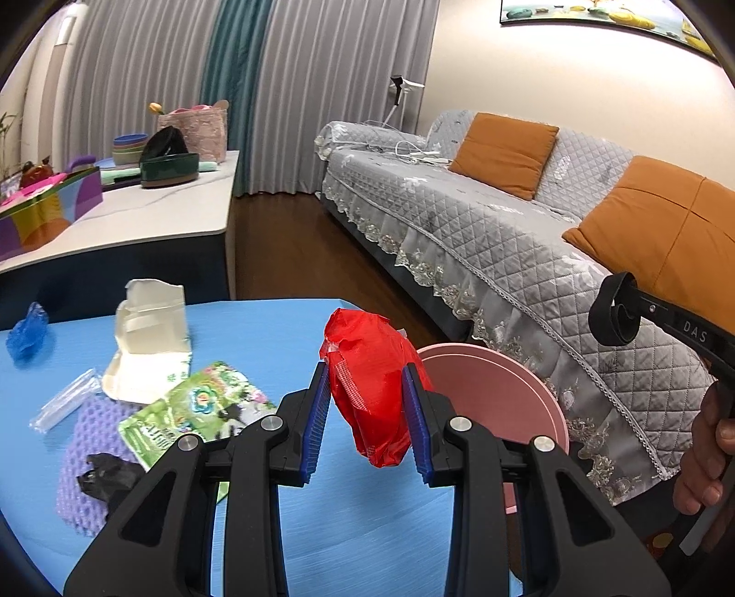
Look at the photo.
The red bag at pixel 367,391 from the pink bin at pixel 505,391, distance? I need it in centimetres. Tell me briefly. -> 35.6 centimetres or so.
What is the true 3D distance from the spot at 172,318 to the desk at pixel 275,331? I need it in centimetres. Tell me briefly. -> About 11.6 centimetres.
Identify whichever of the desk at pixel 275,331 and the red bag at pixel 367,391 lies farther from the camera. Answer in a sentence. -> It would be the desk.
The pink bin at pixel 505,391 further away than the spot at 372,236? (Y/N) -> N
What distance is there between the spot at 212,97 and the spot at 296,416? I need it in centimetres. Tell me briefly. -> About 214.5 centimetres.
